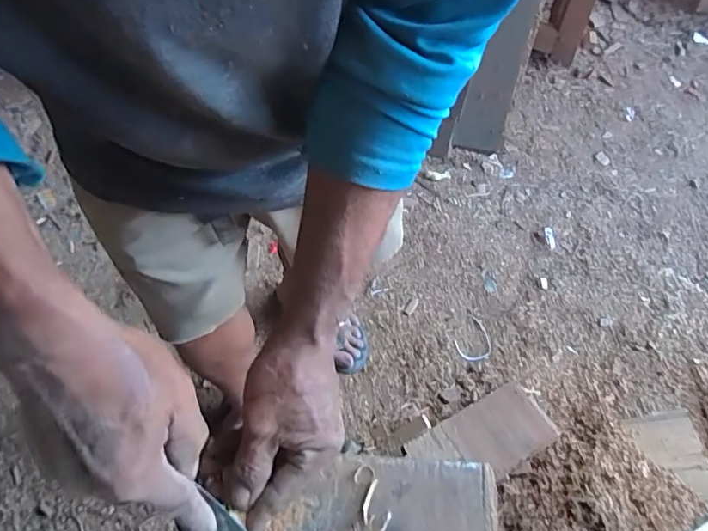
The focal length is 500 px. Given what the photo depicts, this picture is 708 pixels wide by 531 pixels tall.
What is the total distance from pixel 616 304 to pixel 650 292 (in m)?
0.095

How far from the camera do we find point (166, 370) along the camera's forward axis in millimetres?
314

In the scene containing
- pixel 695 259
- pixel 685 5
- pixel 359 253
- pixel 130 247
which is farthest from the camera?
pixel 685 5

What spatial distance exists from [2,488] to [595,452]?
1.119m

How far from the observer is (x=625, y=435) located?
1.013m

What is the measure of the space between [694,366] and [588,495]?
428mm

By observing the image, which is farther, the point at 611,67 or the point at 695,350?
the point at 611,67

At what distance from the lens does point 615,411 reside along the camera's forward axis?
104.5cm

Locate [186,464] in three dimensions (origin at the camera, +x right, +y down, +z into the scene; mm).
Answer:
(-102, 121, 334)

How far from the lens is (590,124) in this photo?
1.355m

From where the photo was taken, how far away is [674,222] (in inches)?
49.04

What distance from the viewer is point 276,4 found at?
0.750 ft

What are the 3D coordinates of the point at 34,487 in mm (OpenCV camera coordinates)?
(-585, 403, 1028)

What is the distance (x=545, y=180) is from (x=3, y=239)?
126.7 centimetres

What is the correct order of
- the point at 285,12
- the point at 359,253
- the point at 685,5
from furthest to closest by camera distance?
the point at 685,5 → the point at 359,253 → the point at 285,12

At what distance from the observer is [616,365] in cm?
110.1

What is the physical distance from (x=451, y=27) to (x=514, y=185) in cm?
110.3

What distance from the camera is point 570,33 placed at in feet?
4.663

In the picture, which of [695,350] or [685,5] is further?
[685,5]

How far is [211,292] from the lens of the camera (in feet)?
2.055

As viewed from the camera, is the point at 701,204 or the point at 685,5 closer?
the point at 701,204

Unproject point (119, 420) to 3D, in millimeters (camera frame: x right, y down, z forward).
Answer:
(-123, 80, 287)

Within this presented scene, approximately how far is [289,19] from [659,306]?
47.64 inches
